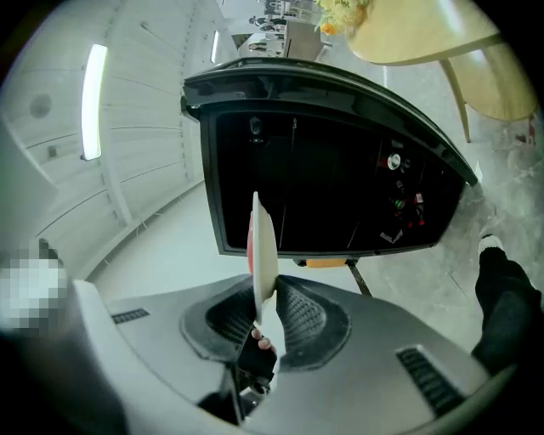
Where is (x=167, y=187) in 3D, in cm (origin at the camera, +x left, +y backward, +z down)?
(206.1, -214.5, -53.7)

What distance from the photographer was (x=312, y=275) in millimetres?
1054

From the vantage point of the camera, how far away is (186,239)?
1383 millimetres

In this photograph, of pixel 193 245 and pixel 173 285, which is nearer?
pixel 173 285

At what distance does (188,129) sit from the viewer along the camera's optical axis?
2.258 meters

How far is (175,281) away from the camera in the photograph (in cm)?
89.3

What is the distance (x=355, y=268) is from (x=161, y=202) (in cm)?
297.1

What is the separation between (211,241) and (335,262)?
1.333m

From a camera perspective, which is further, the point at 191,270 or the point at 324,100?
the point at 191,270

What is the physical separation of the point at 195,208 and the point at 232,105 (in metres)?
2.267

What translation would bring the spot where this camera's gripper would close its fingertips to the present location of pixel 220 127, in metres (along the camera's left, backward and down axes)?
(0.089, -0.103, -0.218)

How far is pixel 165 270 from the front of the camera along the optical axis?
3.169ft

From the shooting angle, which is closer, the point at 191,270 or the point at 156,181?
the point at 191,270

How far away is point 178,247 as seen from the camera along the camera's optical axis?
1.247 meters

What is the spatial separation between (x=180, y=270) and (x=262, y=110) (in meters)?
1.358

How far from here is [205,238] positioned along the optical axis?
1.427 meters

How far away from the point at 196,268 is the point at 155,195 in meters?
1.774

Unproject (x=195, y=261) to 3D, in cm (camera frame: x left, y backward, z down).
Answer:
(73.7, -112.1, 46.5)

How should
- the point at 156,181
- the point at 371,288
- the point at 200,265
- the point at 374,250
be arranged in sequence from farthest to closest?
1. the point at 156,181
2. the point at 200,265
3. the point at 371,288
4. the point at 374,250

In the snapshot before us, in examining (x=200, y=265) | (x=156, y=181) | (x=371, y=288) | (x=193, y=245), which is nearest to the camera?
(x=371, y=288)

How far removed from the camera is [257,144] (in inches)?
10.98

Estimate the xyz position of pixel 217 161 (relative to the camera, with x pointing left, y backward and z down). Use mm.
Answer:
(106, -234, -104)

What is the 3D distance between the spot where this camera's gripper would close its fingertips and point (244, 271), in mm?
1099

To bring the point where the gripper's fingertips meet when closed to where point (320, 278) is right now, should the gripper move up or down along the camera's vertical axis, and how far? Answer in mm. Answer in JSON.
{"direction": "down", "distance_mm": 516}

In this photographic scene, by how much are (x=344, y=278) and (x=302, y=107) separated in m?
1.293

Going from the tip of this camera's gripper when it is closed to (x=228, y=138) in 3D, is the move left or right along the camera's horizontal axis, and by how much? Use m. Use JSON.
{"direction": "left", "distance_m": 0.083}

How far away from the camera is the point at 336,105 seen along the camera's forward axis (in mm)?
149
